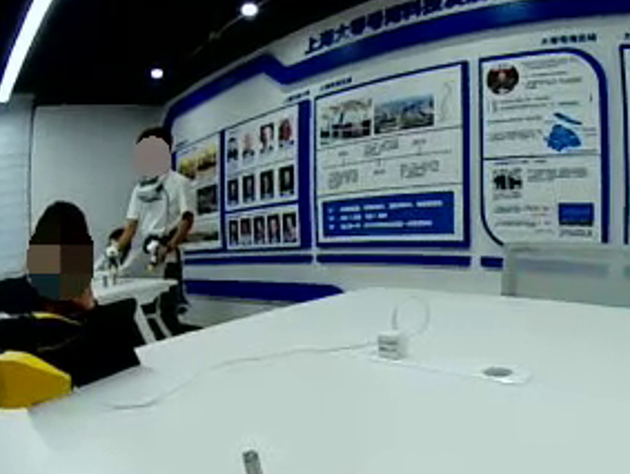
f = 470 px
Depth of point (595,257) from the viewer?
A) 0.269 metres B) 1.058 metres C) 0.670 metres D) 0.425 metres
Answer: B
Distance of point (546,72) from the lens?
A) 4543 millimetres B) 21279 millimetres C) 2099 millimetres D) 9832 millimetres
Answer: C
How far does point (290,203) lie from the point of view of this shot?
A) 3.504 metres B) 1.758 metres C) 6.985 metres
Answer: A
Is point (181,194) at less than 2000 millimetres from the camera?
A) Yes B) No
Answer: B
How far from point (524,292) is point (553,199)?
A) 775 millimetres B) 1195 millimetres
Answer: B
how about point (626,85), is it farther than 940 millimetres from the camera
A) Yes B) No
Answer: A
